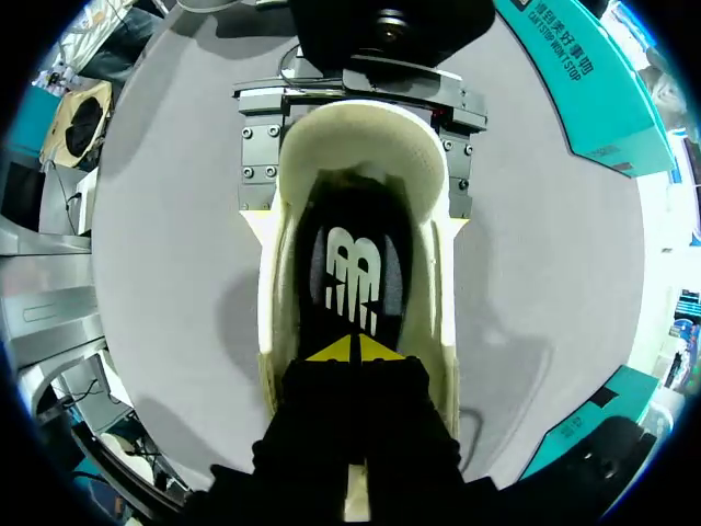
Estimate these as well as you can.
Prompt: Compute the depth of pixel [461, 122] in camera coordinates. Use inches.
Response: Approx. 3.7 inches.

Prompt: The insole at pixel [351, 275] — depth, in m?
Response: Approx. 0.117 metres.

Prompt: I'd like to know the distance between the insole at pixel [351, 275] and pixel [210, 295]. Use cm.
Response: Approx. 12.5 centimetres.

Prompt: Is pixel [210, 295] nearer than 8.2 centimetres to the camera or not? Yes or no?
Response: No.

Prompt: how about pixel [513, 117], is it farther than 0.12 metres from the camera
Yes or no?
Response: Yes.

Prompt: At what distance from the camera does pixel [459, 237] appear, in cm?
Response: Approx. 16.5 centimetres.

